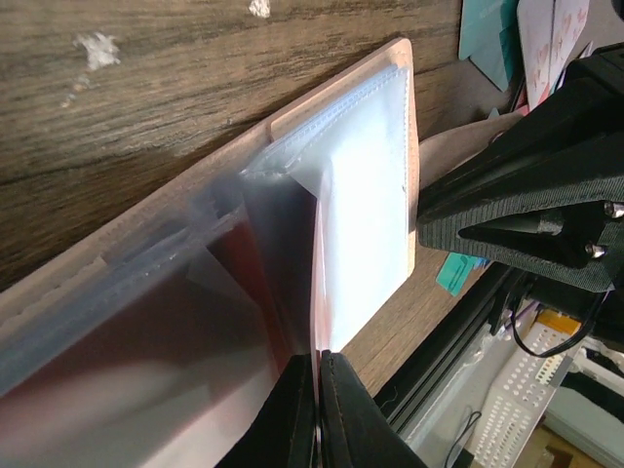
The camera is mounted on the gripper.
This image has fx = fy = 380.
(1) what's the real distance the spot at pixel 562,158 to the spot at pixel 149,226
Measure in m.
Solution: About 0.127 meters
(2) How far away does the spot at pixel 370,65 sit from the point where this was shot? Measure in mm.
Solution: About 103 millimeters
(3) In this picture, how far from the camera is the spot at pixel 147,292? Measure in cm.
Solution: About 7.4 centimeters
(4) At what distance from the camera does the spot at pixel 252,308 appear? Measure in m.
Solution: About 0.100 meters
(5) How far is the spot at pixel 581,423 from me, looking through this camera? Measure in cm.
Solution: About 312.3 centimeters
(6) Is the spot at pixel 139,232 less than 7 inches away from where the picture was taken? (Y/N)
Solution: Y
